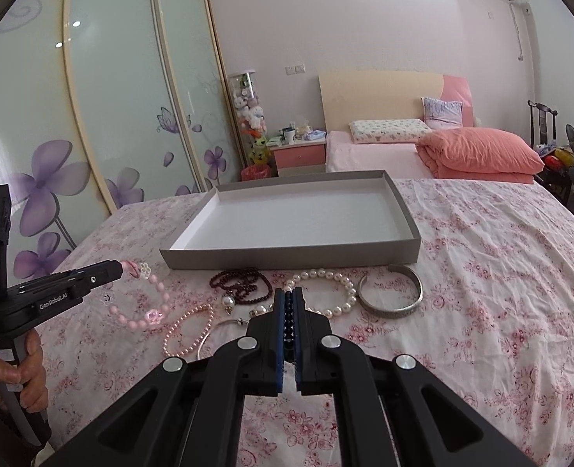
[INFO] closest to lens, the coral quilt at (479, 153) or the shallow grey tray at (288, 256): the shallow grey tray
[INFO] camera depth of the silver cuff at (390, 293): 215 millimetres
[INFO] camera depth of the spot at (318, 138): 1886 millimetres
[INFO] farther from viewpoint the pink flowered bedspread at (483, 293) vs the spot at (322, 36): the spot at (322, 36)
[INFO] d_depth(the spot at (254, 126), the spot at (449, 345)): 1839 millimetres
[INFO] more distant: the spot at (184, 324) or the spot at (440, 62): the spot at (440, 62)
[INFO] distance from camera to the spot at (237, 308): 236 millimetres
